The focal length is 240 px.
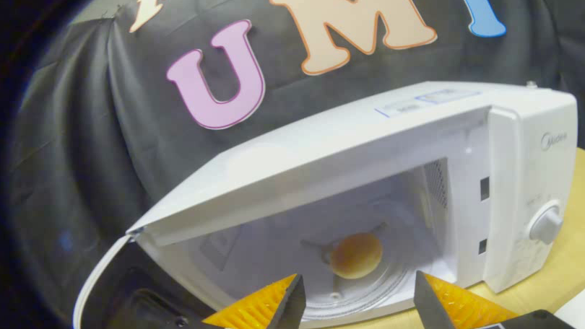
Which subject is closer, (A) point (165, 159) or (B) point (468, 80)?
(B) point (468, 80)

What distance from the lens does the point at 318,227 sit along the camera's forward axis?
1.322ft

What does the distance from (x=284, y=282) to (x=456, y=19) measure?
730 mm

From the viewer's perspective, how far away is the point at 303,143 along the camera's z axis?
0.20m

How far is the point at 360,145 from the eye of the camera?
136 millimetres

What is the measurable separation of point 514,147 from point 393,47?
1.622ft

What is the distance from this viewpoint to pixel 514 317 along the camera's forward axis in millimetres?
37

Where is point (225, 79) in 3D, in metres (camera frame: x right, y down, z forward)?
(-0.194, -0.256, 0.572)

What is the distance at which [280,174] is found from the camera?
14.9cm

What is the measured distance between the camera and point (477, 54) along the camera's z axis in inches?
16.27

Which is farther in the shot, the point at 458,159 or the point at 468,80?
the point at 468,80

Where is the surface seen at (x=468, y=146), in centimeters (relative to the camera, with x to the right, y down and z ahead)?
(11.9, -1.7, 12.5)

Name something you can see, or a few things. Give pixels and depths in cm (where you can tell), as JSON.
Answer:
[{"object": "white microwave", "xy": [399, 133], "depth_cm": 13.0}, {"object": "round brown donut", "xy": [356, 255], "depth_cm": 28.7}, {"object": "glass turntable", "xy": [356, 291]}]

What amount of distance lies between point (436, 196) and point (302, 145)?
0.459ft

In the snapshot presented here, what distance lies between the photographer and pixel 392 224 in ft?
1.07

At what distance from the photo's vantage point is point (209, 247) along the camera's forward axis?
0.29 metres

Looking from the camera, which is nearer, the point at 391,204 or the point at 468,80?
the point at 391,204

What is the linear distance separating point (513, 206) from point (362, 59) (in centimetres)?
50.4
